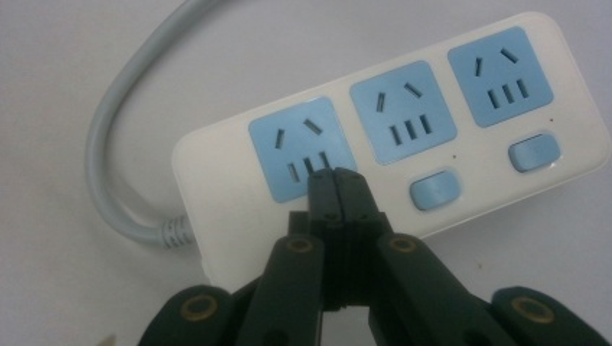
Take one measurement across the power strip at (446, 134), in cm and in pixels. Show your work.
True size ≈ 16.5 cm
Edges: (192, 225), (585, 85)
Size in the image = √((585 - 192)² + (225 - 85)²) = 417 px
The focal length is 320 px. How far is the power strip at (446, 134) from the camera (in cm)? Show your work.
Distance = focal length × true size / size in the image = 320 × 16.5 / 417 = 12.7 cm
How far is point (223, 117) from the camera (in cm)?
15.4
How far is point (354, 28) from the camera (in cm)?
15.9
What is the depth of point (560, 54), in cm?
12.6
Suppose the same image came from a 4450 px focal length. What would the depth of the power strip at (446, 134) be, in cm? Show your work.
Distance = focal length × true size / size in the image = 4450 × 16.5 / 417 = 176.1 cm
